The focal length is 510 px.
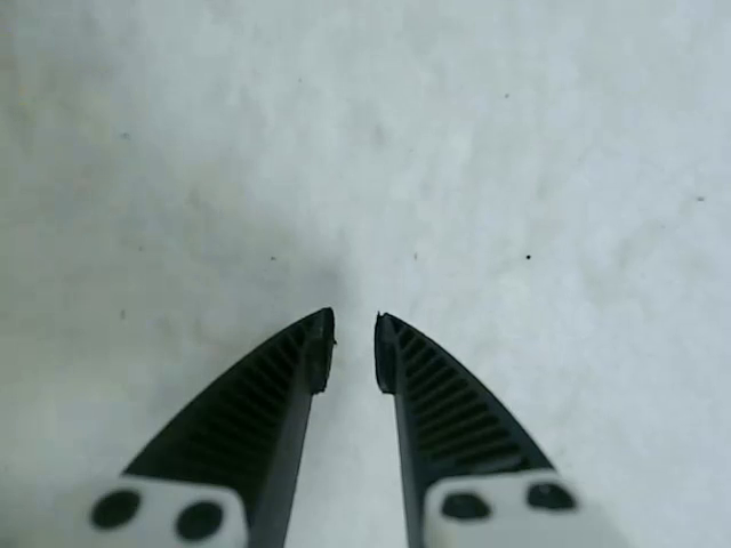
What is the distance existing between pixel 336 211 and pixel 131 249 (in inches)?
2.58

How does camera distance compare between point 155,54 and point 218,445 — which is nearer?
point 218,445

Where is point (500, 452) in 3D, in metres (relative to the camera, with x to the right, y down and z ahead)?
(0.022, 0.032, 0.093)

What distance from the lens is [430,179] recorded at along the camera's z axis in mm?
177

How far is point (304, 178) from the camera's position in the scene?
0.169 metres

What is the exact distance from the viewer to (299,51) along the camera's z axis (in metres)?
0.166

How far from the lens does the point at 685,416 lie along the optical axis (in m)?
0.204

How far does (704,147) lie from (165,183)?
0.189 meters

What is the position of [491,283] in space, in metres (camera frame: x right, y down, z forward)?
(0.041, 0.003, 0.184)

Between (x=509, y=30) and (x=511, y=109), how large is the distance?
0.026m

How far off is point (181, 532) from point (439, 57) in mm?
155

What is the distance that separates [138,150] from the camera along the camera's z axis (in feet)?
0.525

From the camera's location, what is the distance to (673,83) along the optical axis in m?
0.184

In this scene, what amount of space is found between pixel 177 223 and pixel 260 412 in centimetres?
8.9

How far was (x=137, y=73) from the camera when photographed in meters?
0.158

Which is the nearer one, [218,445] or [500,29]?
[218,445]

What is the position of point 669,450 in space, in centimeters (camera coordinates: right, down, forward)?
(11.5, 7.0, 20.4)

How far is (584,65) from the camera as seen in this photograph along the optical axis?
0.588 feet

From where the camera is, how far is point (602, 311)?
19.2 cm

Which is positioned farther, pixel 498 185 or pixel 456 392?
pixel 498 185

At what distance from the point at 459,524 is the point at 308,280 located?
0.358 ft
